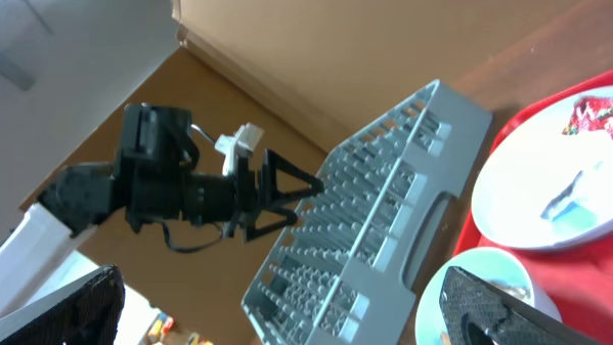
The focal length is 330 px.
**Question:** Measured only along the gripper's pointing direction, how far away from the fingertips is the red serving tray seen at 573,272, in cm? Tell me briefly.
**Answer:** Looks like 13.8 cm.

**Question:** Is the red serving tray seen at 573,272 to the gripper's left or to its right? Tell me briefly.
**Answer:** Right, judging by the image.

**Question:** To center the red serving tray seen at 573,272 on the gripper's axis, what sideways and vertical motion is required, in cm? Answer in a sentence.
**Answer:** You'd move 23.9 cm right and 12.6 cm down.

